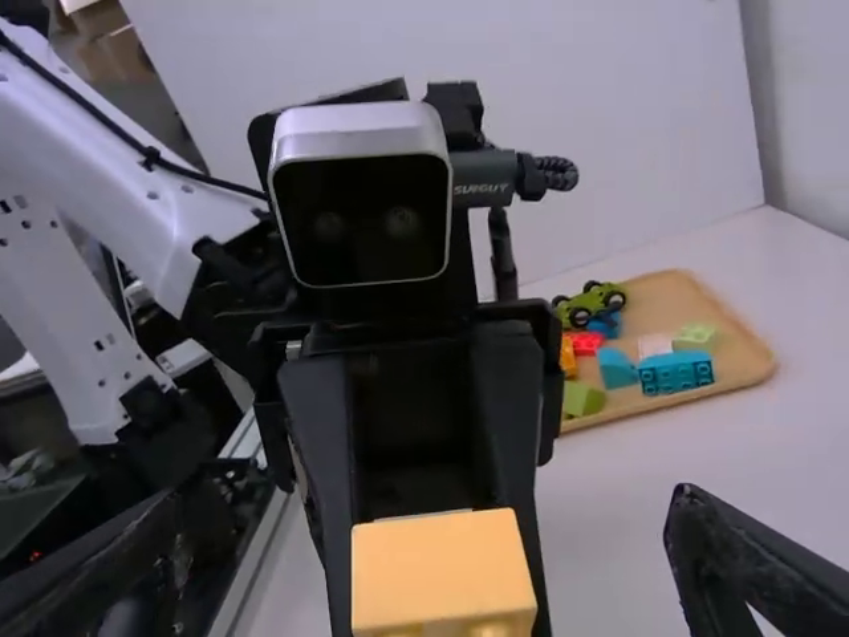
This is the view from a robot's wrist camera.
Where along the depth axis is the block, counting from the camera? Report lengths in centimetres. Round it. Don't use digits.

nine centimetres

